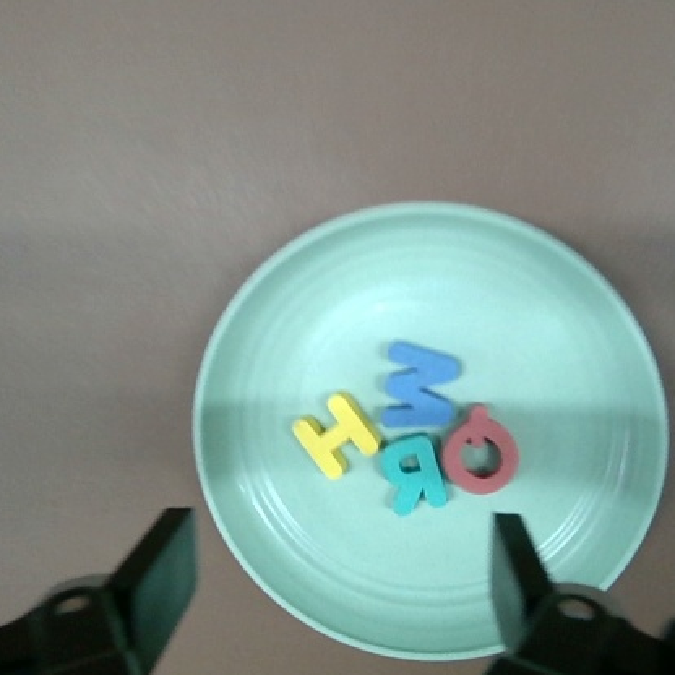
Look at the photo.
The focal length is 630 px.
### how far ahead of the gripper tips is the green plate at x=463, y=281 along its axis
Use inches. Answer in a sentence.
In the gripper's forward direction, the gap from the tips to the green plate at x=463, y=281 measures 5 in.

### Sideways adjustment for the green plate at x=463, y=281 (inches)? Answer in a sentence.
The lateral offset of the green plate at x=463, y=281 from the gripper fingertips is 2 in right.

